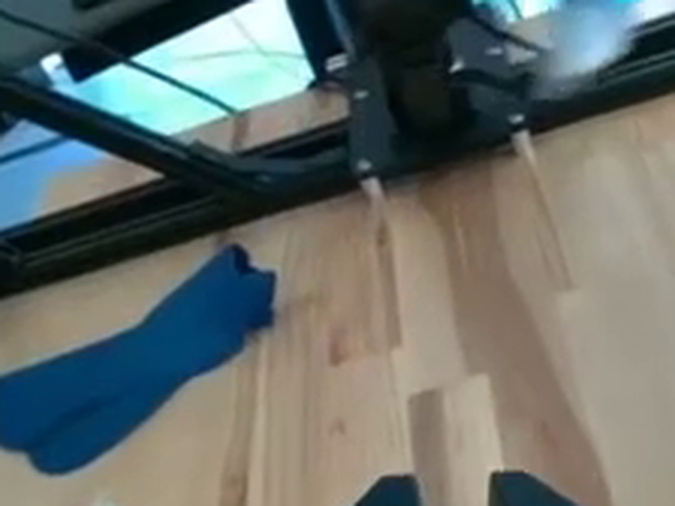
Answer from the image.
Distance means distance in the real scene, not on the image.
**Pixel [239, 170] and pixel [555, 182]: distance?**
The Euclidean distance from pixel [239, 170] to pixel [555, 182] measures 22.7 cm.

**Pixel [366, 365] and pixel [592, 305]: distance?**
The Euclidean distance from pixel [366, 365] to pixel [592, 305] measures 12.8 cm.

**Pixel [218, 19] and pixel [471, 224]: distance?**
The Euclidean distance from pixel [218, 19] to pixel [471, 224] measures 52.2 cm.

**Can you tell how far pixel [471, 224] is from the camera?**
Relative to the camera, pixel [471, 224] sits at a depth of 61.8 cm.

**What depth would a depth sensor at the camera report for pixel [239, 170]?**
From where the picture was taken, pixel [239, 170] is about 71.2 cm away.

**Along the viewing direction, how far away is pixel [366, 365]?**
The z-distance from the camera to pixel [366, 365] is 54.6 cm.

**As seen in the photo, which lies farther from the camera: pixel [555, 182] or pixel [218, 19]?**
In this photo, of pixel [555, 182] and pixel [218, 19], the more distant one is pixel [218, 19].

**Estimate the camera's range to pixel [164, 359].**
The camera sees pixel [164, 359] at a depth of 59.2 cm.

